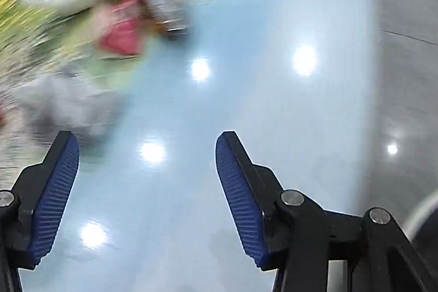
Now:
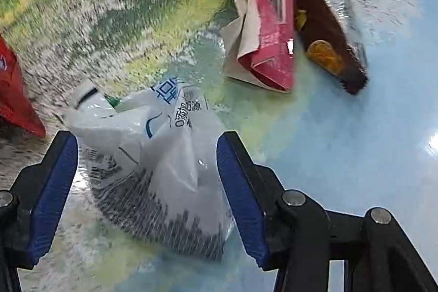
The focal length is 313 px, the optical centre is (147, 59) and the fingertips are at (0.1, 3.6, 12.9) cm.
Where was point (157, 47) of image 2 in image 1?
[64, 56]
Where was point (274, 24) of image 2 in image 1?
[122, 20]
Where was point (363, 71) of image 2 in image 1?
[175, 28]
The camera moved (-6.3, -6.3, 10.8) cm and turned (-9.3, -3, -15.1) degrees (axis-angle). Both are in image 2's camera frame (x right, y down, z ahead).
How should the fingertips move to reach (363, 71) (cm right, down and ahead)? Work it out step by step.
Match in image 1: (175, 28)
Lens distortion: too large to triangulate
Depth by eye ≈ 13.4 cm
Right of the camera ≈ 11.2 cm
Down from the camera ≈ 0.6 cm
Offset = (right, down, depth) − fingertips = (11.2, 0.6, 13.4) − (0.1, 3.6, 12.9) = (11.1, -3.0, 0.5) cm
Between the fingers? no
